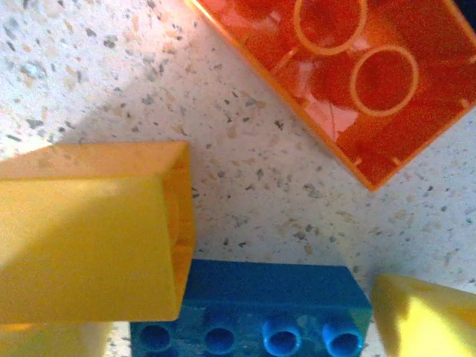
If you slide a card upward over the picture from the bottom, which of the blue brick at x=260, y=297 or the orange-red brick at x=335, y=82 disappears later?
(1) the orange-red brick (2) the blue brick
(1) the orange-red brick
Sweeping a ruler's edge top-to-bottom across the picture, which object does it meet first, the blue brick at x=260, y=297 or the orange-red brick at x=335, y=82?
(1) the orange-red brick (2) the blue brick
(1) the orange-red brick
